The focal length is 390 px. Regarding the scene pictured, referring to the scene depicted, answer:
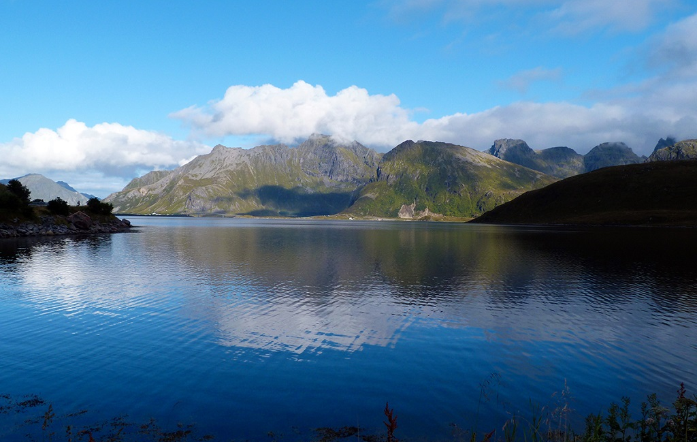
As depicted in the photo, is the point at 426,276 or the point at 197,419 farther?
the point at 426,276

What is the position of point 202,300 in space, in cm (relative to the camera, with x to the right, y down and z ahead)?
(-1640, 895, 4350)

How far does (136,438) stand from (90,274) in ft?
179

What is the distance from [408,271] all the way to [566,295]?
84.2ft

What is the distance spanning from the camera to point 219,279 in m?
57.6

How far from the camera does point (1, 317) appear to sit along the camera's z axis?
1404 inches

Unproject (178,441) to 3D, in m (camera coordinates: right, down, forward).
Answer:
(-6.96, 9.04, 15.88)

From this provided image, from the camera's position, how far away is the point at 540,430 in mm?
17484

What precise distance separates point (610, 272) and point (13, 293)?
8720 centimetres

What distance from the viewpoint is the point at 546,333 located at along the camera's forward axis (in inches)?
1283

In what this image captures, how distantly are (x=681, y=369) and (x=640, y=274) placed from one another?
46.8 meters

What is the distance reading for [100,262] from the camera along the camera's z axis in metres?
74.8

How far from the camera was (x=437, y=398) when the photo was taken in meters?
20.5

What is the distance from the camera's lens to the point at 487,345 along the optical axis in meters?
29.3

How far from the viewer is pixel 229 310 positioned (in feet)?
128

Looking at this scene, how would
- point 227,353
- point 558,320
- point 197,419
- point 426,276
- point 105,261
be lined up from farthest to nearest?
point 105,261, point 426,276, point 558,320, point 227,353, point 197,419

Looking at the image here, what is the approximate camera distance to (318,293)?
158 feet

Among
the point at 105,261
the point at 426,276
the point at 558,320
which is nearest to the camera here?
the point at 558,320

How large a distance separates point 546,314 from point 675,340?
997cm

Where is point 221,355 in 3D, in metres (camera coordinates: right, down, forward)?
(-8.71, 9.20, 26.58)

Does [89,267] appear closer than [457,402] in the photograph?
No

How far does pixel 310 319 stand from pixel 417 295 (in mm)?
16612

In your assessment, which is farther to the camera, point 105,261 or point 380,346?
point 105,261
